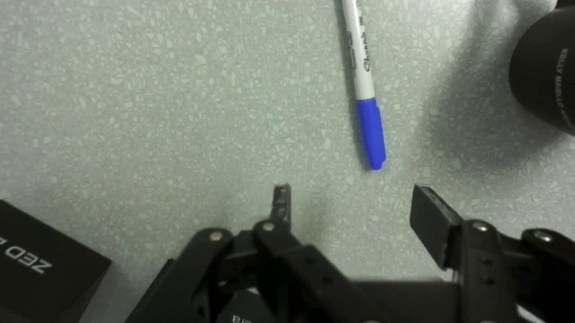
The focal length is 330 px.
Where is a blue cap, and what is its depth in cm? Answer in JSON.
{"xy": [368, 110], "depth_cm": 22.8}
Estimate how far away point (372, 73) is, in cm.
22.9
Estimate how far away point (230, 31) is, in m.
0.23
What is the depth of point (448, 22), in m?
0.22
